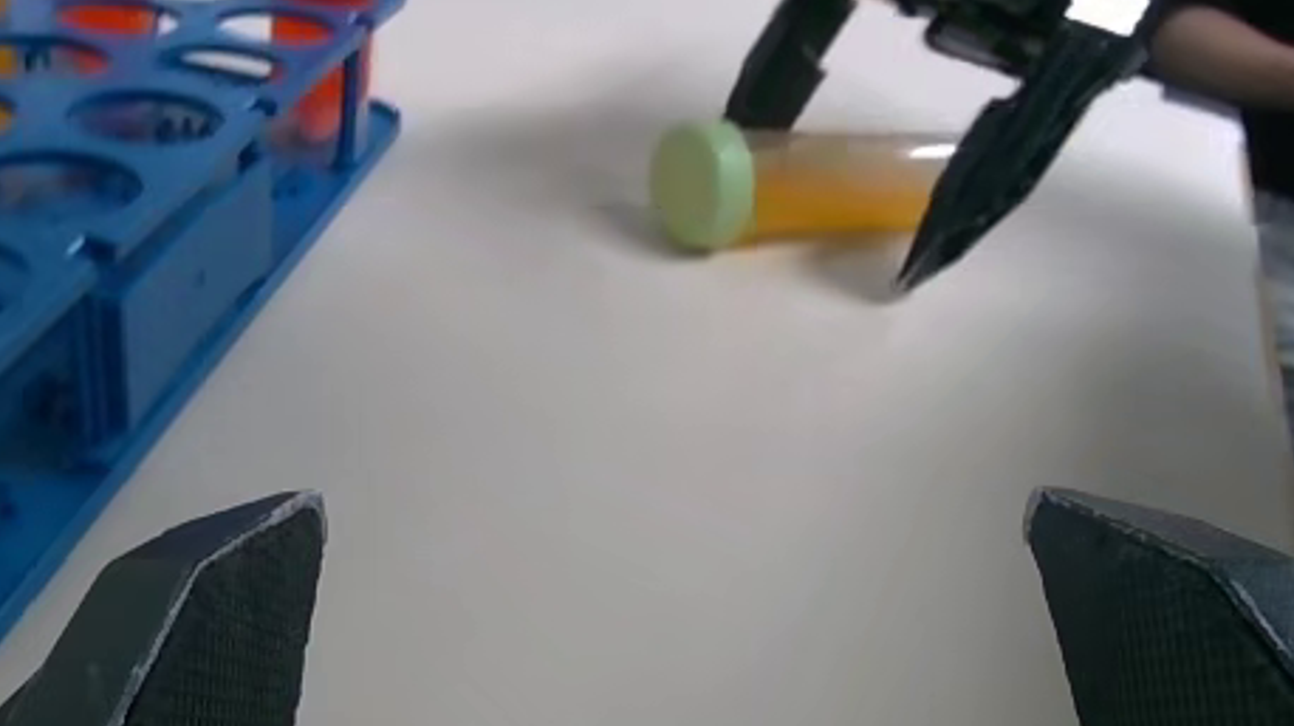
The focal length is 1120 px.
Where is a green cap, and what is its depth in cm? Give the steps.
Location: (704, 182)
Edges: (703, 125), (703, 250)
Apparent size = 250 - 125 = 125 px
Physical size ≈ 3.4 cm
Distance = focal length · physical size / apparent size = 1120 · 3.4 / 125 = 30.5 cm
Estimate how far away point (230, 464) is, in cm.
20.5
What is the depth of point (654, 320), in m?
0.277
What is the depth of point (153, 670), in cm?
6.7
